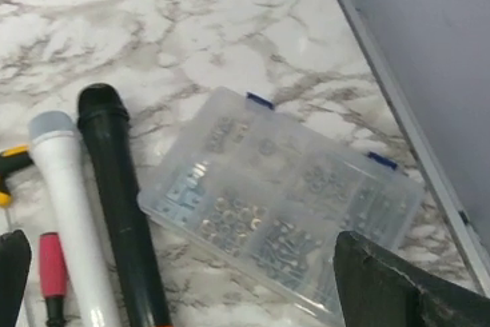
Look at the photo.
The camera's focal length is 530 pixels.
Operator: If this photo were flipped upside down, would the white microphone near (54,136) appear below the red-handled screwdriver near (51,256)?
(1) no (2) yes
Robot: 2
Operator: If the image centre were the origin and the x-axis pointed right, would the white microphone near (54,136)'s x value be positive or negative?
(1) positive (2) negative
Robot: 2
